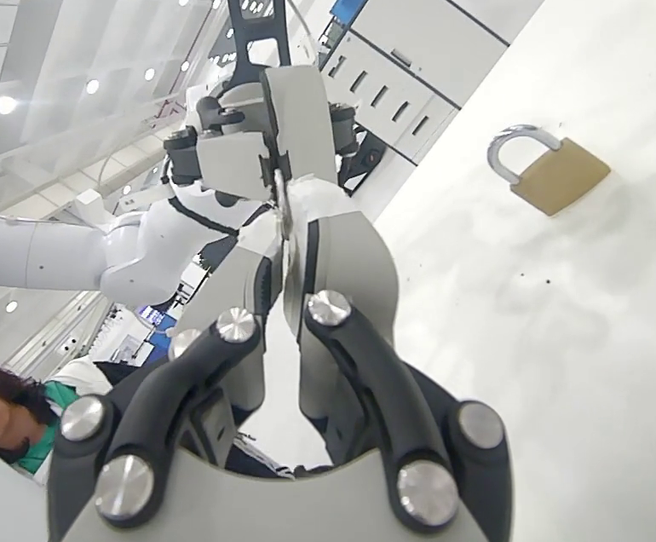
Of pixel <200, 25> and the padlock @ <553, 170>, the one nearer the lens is the padlock @ <553, 170>.
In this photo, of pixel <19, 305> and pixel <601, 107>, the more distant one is pixel <19, 305>.
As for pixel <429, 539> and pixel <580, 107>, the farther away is pixel <580, 107>.
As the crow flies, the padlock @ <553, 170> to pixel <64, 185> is 6.62 m.
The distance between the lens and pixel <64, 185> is 5.40 m.
